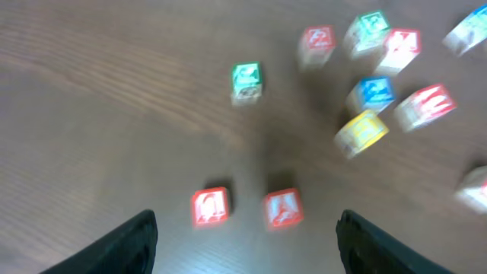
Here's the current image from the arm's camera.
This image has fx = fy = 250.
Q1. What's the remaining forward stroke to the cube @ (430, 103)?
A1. 169 mm.

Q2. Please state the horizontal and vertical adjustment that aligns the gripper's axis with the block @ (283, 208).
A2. Right by 36 mm; down by 88 mm.

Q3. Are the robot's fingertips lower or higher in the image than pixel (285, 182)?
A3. Lower.

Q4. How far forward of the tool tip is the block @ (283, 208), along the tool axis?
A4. 107 mm.

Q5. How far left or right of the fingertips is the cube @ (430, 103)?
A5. Right by 189 mm.

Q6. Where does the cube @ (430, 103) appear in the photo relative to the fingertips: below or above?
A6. Above.

